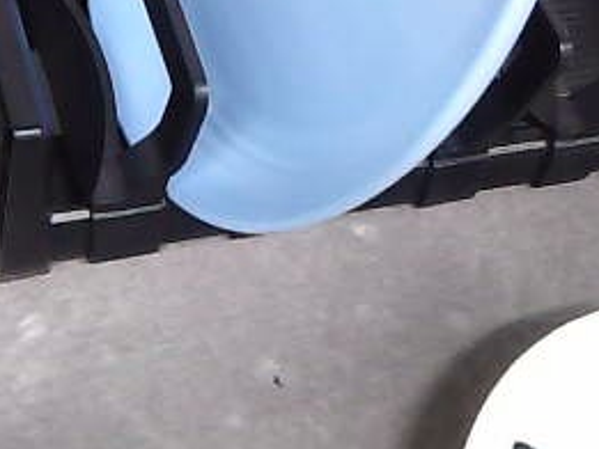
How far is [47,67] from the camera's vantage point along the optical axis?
35.1 centimetres

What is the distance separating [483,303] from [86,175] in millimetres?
150

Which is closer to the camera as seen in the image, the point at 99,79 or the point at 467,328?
the point at 99,79

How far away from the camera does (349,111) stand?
12.02 inches

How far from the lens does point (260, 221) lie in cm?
30.3

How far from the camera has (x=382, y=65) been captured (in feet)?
0.965

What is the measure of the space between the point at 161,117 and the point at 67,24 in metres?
0.065

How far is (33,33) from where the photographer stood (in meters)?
0.354

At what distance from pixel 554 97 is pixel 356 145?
0.134 metres

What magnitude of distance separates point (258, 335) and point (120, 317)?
0.152 feet

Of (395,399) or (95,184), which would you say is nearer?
(95,184)

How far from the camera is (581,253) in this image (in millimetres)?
404

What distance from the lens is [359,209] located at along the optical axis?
38.4 centimetres

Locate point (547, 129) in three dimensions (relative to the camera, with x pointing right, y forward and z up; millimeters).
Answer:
(92, 393, 35)

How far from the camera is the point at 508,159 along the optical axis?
389mm

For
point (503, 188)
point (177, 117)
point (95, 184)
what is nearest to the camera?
point (177, 117)

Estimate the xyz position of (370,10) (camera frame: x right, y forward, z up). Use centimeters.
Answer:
(2.1, 30.4, 6.2)

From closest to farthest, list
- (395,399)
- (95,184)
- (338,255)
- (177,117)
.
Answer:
1. (177,117)
2. (95,184)
3. (395,399)
4. (338,255)

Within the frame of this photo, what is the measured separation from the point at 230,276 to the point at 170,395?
0.049 meters

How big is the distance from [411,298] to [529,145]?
74mm

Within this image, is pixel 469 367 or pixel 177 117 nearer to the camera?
pixel 177 117

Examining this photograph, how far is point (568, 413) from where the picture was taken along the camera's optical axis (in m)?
0.347

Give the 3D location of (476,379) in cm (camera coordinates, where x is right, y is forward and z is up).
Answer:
(6.1, 36.2, -5.3)
